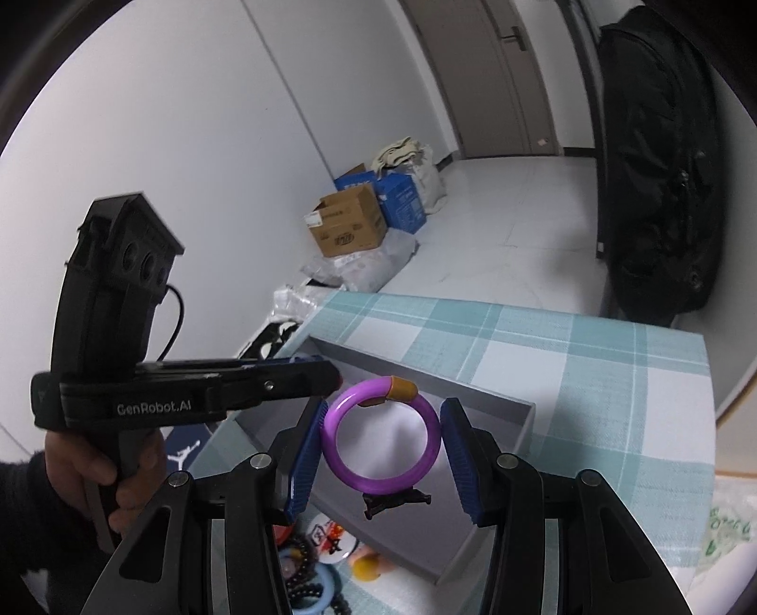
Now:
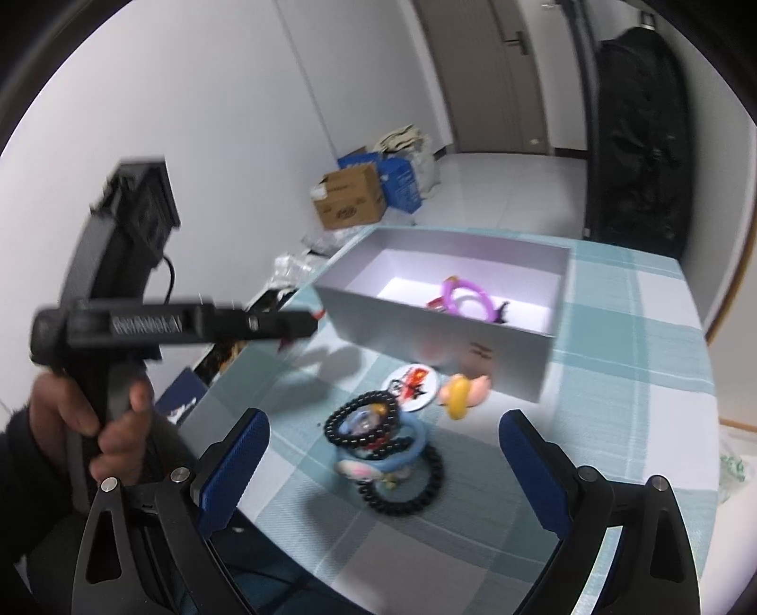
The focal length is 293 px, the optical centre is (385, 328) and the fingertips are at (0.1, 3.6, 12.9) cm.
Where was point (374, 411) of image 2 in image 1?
[293, 554]
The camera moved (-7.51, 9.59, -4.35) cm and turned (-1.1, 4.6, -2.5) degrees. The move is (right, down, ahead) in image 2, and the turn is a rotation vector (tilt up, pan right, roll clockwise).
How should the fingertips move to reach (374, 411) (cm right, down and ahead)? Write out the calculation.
Same point in image 1: (293, 554)
Lens distortion: too large to triangulate
Depth by eye: about 19.0 cm
Right of the camera: about -0.8 cm
Down from the camera: about 5.6 cm
From the fingertips = (right, down, depth) - fingertips = (-0.8, 5.6, 19.0) - (0.1, 3.6, 12.9) = (-0.9, 2.0, 6.1) cm
Would the fingertips close on that exact spot? no
